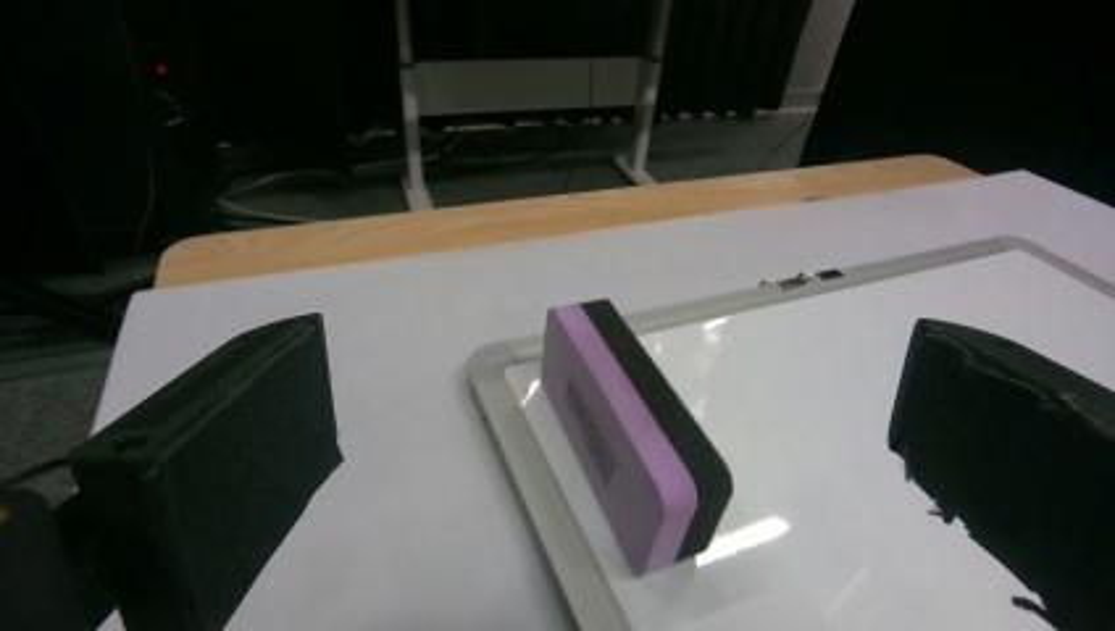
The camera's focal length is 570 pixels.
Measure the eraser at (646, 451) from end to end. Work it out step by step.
Real size ≈ 10.7 cm
Endpoints: (578, 305), (695, 553)
Size in pixels = √((695 - 578)² + (553 - 305)²) = 274 px
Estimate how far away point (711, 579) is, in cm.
21.1
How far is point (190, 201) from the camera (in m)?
1.318
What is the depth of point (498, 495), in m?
0.241
